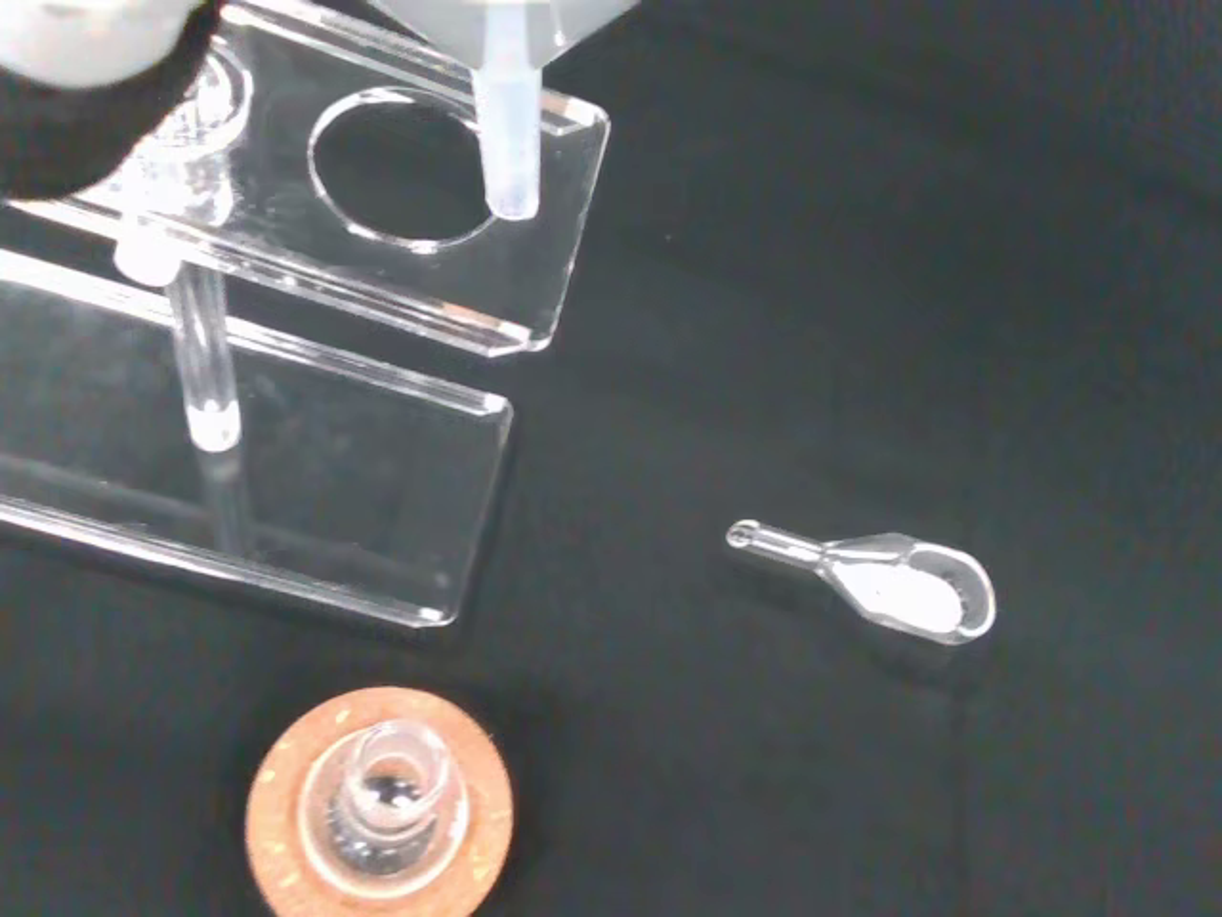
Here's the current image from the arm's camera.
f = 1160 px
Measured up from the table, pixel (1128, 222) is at 0.0 cm.
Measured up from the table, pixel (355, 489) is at 0.0 cm.
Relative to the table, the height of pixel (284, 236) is 17.4 cm.
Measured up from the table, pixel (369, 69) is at 18.4 cm.
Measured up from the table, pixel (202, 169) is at 17.5 cm.
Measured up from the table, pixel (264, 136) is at 17.9 cm.
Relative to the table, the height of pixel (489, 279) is 17.4 cm.
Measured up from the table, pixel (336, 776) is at 3.2 cm.
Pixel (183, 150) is 17.6 cm above the table.
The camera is 39.9 cm above the table.
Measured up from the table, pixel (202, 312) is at 8.9 cm.
